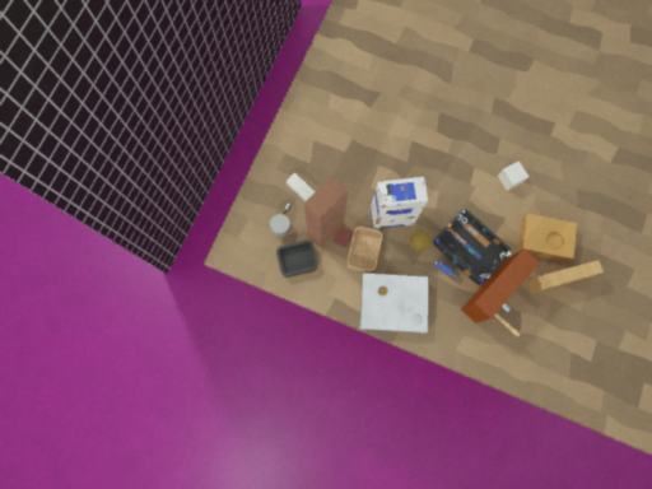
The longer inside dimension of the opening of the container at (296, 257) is 6 cm.
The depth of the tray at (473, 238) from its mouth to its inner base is 2 cm.
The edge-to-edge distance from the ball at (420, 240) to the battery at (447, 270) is 3 cm.
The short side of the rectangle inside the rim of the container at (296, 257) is 5 cm.
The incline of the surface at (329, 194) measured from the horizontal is 0°.
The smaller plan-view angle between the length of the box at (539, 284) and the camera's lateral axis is 15°.
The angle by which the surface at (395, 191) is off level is 0°.
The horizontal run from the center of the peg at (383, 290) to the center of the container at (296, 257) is 17 cm.
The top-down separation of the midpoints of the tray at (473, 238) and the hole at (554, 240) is 16 cm.
